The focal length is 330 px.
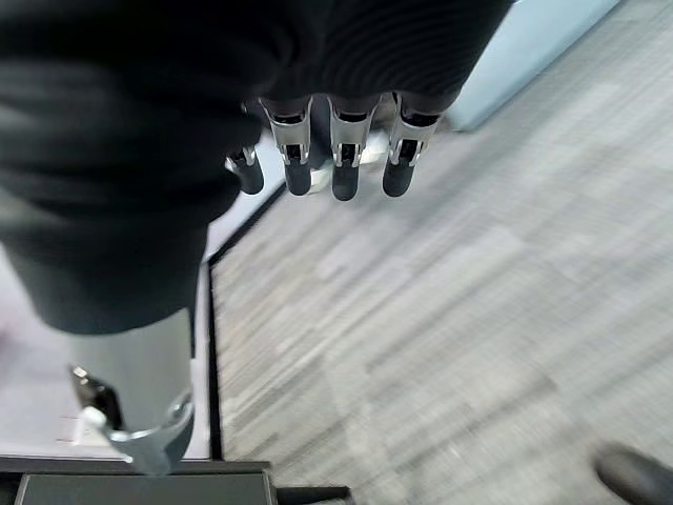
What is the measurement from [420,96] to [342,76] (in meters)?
0.025

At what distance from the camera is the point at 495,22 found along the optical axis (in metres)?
0.075

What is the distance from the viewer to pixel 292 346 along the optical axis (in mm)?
1006

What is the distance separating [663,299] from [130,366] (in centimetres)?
71.8

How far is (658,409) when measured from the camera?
0.464 m

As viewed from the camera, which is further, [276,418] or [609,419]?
[276,418]

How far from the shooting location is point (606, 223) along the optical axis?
59.5 centimetres

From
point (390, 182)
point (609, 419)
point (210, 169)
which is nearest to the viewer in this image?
point (210, 169)

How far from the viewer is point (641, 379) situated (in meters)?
0.489

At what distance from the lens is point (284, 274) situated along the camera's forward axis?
1.166 metres

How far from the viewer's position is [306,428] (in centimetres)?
86.5

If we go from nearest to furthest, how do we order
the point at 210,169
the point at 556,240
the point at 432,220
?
the point at 210,169 → the point at 556,240 → the point at 432,220

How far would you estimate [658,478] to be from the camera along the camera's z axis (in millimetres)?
418

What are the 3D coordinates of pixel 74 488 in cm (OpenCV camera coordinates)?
(-26.3, 23.8, 36.1)

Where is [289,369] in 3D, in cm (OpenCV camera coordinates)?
(-8.4, 29.8, 98.2)

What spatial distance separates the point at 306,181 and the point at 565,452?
1.989 feet

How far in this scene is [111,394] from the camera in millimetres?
69

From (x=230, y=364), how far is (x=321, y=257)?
0.510m

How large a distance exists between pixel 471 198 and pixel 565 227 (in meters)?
0.208

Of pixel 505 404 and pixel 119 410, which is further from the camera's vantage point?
pixel 505 404

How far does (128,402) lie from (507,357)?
0.679m

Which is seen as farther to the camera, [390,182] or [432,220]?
[432,220]

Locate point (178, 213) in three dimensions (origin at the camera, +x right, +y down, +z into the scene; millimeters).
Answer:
(-25, -10, 61)
